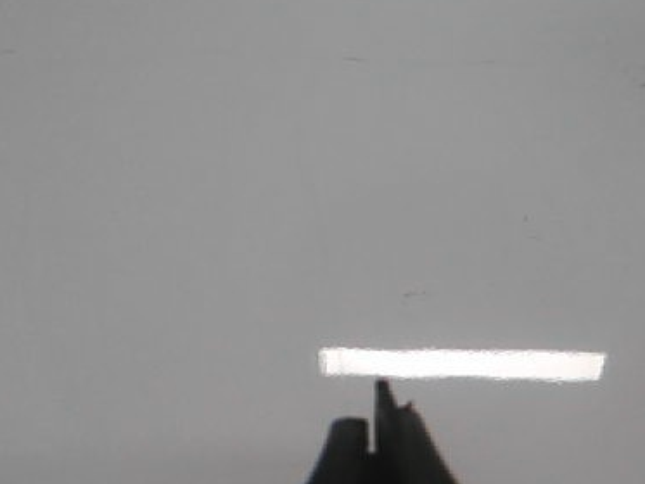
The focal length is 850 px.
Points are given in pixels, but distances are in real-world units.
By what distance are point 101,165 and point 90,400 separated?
0.309 ft

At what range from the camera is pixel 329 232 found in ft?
1.117

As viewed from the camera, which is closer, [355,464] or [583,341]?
[355,464]

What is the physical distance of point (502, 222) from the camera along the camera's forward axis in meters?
0.336

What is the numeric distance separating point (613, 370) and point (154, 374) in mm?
177

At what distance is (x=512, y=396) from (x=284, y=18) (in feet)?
0.592

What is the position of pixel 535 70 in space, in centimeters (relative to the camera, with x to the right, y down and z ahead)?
(8.7, -7.0, 34.6)

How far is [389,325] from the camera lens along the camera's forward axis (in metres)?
0.332

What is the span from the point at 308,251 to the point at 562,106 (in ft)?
0.390

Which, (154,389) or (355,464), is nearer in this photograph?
(355,464)

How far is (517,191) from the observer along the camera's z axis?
33.8 cm

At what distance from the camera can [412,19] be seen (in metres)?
0.354

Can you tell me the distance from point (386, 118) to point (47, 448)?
7.28 inches

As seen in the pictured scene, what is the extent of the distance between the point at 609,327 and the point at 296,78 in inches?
6.31

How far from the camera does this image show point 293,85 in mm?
353

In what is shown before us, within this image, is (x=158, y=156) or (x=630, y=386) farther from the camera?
(x=158, y=156)

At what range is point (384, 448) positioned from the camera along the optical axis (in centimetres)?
10.2

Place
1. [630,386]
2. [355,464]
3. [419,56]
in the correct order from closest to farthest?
1. [355,464]
2. [630,386]
3. [419,56]

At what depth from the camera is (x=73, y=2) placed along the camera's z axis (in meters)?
0.368

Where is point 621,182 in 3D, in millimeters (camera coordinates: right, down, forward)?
(119, -24, 335)

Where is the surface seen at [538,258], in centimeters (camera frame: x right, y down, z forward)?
(8.5, 0.6, 33.2)

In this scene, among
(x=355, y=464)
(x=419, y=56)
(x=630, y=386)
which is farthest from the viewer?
(x=419, y=56)

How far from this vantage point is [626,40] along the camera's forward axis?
34.5 cm
